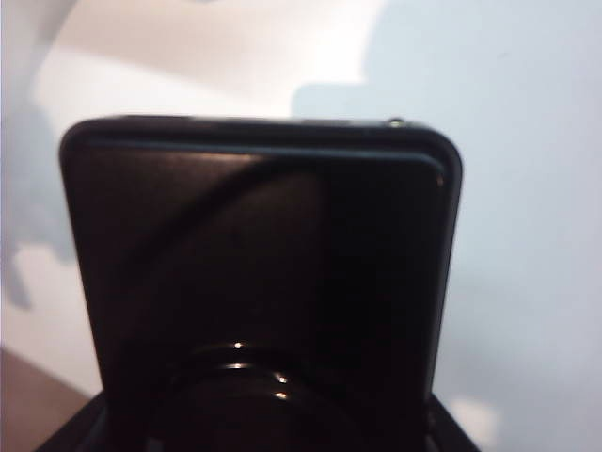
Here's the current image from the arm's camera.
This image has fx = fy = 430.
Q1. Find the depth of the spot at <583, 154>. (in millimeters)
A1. 147 mm

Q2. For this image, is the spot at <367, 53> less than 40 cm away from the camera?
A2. yes

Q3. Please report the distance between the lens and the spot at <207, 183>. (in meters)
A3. 0.072 m

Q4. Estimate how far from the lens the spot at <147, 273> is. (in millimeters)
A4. 77 mm

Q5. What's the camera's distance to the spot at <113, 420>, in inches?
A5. 3.3 in

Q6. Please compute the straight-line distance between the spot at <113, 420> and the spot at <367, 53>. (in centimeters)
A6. 14.4 cm

